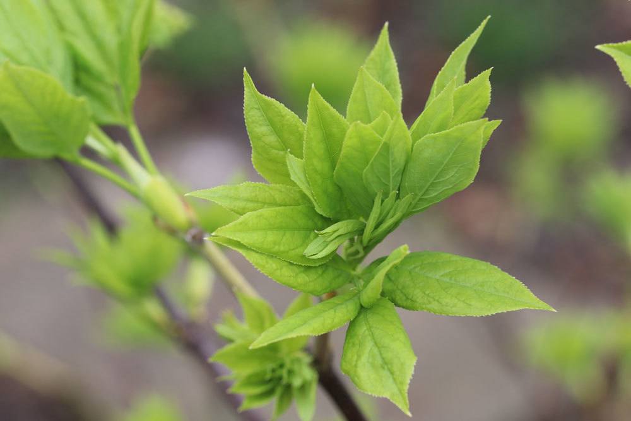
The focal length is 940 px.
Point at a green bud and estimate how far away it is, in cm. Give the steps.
Position in the image: (165, 202)
Opposite edges: (147, 180), (187, 228)
Size in pixels = sqrt((187 - 147)^2 + (228 - 180)^2) = 62 px
Actual size ≈ 1.7 cm
Depth = focal length * actual size / size in pixels = 940 * 1.7 / 62 = 25.8 cm
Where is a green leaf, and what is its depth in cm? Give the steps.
Position in the image: (456, 286)
Opposite edges: (387, 278), (552, 309)
Size in pixels = sqrt((552 - 387)^2 + (309 - 278)^2) = 168 px
Actual size ≈ 3.7 cm
Depth = focal length * actual size / size in pixels = 940 * 3.7 / 168 = 20.7 cm
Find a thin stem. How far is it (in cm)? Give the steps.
Position in the image: (105, 174)
Opposite edges: (74, 158), (137, 192)
Size in pixels = sqrt((137 - 74)^2 + (192 - 158)^2) = 72 px
Actual size ≈ 2.0 cm
Depth = focal length * actual size / size in pixels = 940 * 2.0 / 72 = 26.1 cm
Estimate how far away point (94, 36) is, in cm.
26.9
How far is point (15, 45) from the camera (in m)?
0.253
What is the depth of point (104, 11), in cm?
26.7
